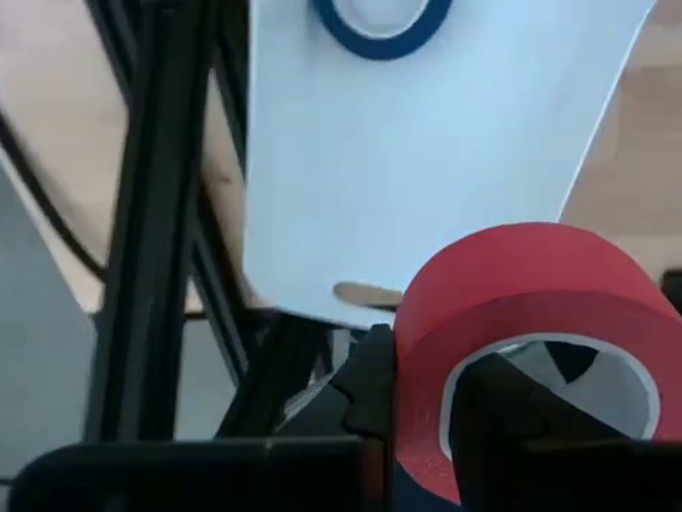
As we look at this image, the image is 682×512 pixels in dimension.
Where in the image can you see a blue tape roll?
(380, 17)

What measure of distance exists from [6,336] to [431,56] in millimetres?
2025

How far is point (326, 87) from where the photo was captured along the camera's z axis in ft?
0.721

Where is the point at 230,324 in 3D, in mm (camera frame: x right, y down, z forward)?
(-72, 46, 309)

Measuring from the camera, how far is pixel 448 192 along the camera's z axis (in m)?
0.247

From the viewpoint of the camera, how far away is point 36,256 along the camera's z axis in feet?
4.940

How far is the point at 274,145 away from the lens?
208mm

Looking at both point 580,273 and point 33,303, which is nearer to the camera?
point 580,273

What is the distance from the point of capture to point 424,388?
8.4cm

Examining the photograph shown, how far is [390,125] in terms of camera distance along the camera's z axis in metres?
0.235

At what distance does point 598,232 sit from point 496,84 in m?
0.109

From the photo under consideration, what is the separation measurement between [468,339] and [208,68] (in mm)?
169

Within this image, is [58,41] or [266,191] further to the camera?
[58,41]

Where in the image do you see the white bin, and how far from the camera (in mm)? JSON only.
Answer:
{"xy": [409, 157], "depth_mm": 242}

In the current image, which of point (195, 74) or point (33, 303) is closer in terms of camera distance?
point (195, 74)

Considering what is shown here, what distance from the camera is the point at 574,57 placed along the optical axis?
0.202 meters

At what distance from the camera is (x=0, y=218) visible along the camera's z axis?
144.3 centimetres

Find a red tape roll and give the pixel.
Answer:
[537,349]

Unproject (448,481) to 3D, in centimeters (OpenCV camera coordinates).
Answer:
(2.2, 4.7, 9.3)
